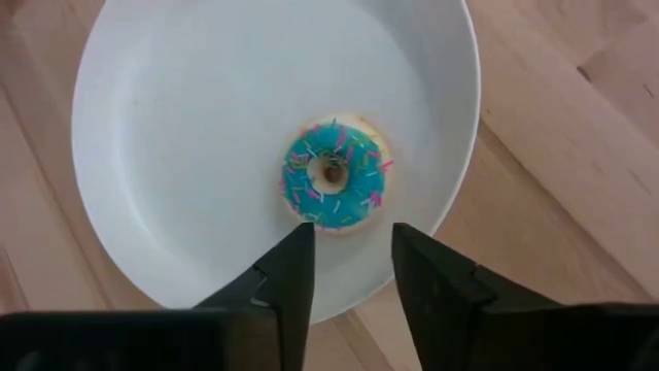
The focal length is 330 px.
The range from the camera to the small blue-iced donut @ [334, 175] is 13.7cm.
In camera coordinates, the white plate @ [196, 113] has a depth of 17.7cm.
Measured from the camera, point [56, 64] is 21.3cm away.
Out of point [188, 49] and point [423, 77], closest to the camera is point [423, 77].
Between point [217, 213] and point [352, 229], the one lying at greater depth is point [217, 213].
The 3D distance between point [627, 21] and the white plate @ [196, 113] comes to 19.2cm.
The segment joining point [293, 150] and the small blue-iced donut @ [334, 175] has a length of 2.0cm.
